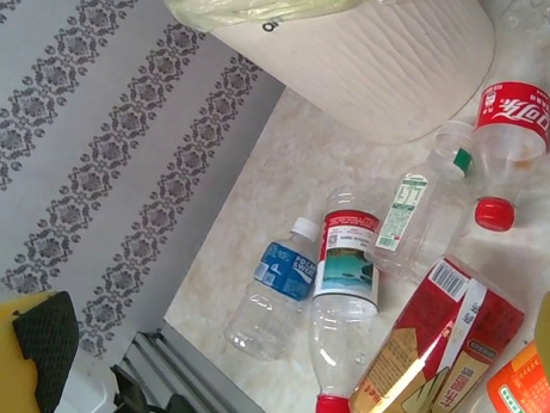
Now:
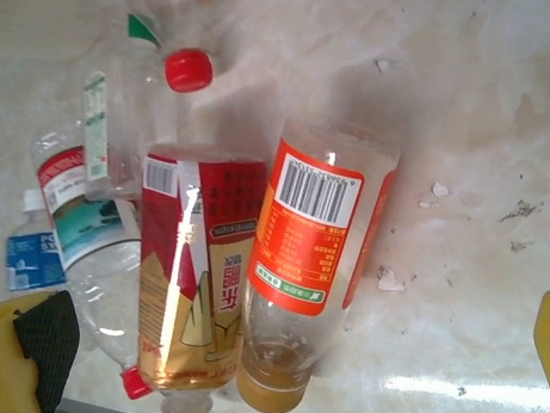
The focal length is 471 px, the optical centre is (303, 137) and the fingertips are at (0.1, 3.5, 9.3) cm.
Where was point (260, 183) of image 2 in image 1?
[514, 327]
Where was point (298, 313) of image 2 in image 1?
out of view
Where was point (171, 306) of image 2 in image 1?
[409, 374]
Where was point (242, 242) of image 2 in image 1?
[480, 363]
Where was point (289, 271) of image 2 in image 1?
[531, 407]
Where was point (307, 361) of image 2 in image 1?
out of view
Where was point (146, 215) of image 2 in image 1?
[420, 298]
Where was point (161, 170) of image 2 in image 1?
[453, 276]
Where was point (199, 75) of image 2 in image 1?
[503, 222]
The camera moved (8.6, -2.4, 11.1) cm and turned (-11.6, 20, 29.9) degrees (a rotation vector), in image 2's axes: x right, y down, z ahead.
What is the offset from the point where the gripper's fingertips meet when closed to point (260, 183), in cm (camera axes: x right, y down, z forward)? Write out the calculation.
Match in image 1: (514, 327)
Lens distortion: small
With the camera's turn undone = (514, 327) rotated by (11.6, -20, -29.9) degrees = (372, 141)
Shift in x = 372 - 260 = 112 px
Pixels from centre = 372 - 303 = 69 px
Depth = (focal length * move right - pixels from centre * move ahead) / shift = (471 * 8.6 - 69 * 11.1) / 112 = (4050.6 - 765.9) / 112 = 3284.7 / 112 = 29.3 cm
Right of the camera = (x - centre x) * depth / focal length = (260 - 303) * 29.3 / 471 = -2.7 cm
Down from the camera = (y - centre y) * depth / focal length = (183 - 137) * 29.3 / 471 = 2.9 cm
Offset = (right, down, depth) - fingertips = (-2.7, 2.9, 29.3) - (0.1, 3.5, 9.3) = (-2.8, -0.6, 20.0) cm
Would closing now pinch that exact spot? no
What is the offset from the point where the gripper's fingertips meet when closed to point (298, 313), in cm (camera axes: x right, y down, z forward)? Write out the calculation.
Match in image 1: out of view, so can't triangulate
Estimated depth ≈ 22.2 cm
Right of the camera = (x - centre x) * depth / focal length = (298 - 303) * 22.2 / 471 = -0.2 cm
Down from the camera = (y - centre y) * depth / focal length = (313 - 137) * 22.2 / 471 = 8.3 cm
Offset = (right, down, depth) - fingertips = (-0.2, 8.3, 22.2) - (0.1, 3.5, 9.3) = (-0.3, 4.8, 12.9) cm
Would closing now pinch that exact spot? no
